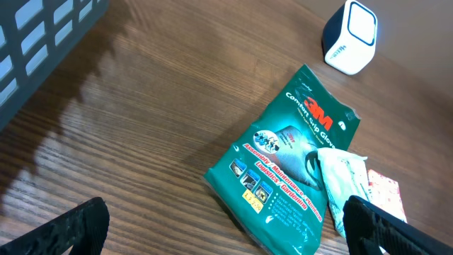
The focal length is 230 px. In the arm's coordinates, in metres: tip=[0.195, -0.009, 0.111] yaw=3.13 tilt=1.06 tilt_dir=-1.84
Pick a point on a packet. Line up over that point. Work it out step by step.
Packet: pixel (265, 178)
Spot straight below the gripper: (162, 239)
Offset right in the image ~ 0.087 m
Offset up in the image ~ 0.059 m
Image right, in the arm's axes = (cos(yaw), sin(yaw)) = (cos(3.13), sin(3.13)) = (-1.000, 0.012)
Image up, in the arm's axes = (-sin(yaw), cos(yaw)) = (-0.012, -1.000)
Move = offset right * image right + offset up * image up = 0.087 * (-1.000, 0.012) + 0.059 * (-0.012, -1.000) = (-0.088, -0.058) m
Target = tip + move = (0.195, -0.009) + (-0.088, -0.058) = (0.107, -0.067) m
Length of the move = sqrt((-0.088)**2 + (-0.058)**2) = 0.105 m
Lined up to begin with (within 0.02 m)? 0.105 >= 0.02, so no
